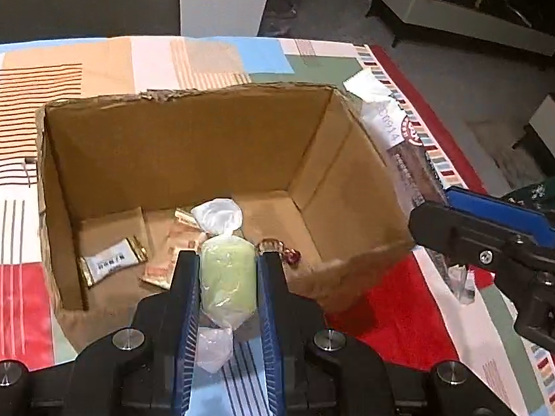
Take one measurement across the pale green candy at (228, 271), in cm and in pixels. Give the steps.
Real size: about 2.7 cm
Edge pixels: (228, 234), (228, 326)
Apparent size = 326 - 234 = 92 px
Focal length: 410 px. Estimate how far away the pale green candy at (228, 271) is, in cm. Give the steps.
Depth = focal length * real size / apparent size = 410 * 2.7 / 92 = 12.0 cm
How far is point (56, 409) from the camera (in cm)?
6.0
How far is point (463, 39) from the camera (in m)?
2.70
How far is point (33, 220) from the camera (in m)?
0.36
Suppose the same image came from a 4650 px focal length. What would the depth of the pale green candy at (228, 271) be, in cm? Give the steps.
Depth = focal length * real size / apparent size = 4650 * 2.7 / 92 = 136.5 cm
